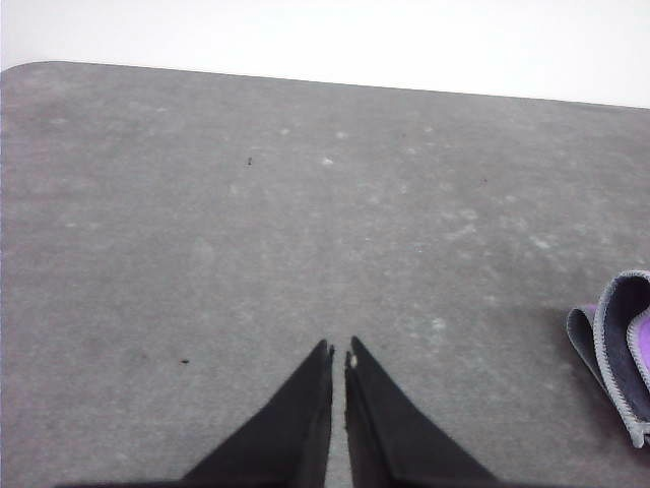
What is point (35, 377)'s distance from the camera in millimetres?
234

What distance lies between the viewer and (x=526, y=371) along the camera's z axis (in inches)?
10.59

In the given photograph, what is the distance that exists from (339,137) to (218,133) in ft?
0.441

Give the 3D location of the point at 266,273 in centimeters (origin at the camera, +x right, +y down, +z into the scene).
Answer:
(-5.0, 2.1, 31.9)

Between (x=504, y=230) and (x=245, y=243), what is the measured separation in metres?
0.218

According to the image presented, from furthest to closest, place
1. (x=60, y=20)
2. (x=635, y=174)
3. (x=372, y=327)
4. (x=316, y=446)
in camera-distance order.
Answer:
(x=60, y=20), (x=635, y=174), (x=372, y=327), (x=316, y=446)

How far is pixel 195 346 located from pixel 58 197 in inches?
8.01

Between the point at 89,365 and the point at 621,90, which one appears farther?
the point at 621,90

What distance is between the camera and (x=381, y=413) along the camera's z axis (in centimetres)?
8.7

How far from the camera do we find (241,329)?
0.274 meters

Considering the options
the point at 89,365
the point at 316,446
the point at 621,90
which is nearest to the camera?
the point at 316,446

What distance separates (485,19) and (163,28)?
1.521 ft

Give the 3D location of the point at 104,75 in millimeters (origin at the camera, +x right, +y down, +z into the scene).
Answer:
(-317, -227, 629)

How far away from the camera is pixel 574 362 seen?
27.9cm

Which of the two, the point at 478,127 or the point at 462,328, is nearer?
the point at 462,328

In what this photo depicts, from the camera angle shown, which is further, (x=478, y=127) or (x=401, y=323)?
(x=478, y=127)

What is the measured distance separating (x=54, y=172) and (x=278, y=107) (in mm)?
278

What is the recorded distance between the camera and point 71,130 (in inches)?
18.77

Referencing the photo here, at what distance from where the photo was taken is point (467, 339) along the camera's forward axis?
28.6 centimetres

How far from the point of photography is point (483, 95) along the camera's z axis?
0.722m

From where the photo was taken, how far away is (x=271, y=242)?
35.0 cm

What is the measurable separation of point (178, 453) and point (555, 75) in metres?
0.746

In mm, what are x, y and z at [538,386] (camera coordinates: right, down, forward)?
(113, 81, 261)
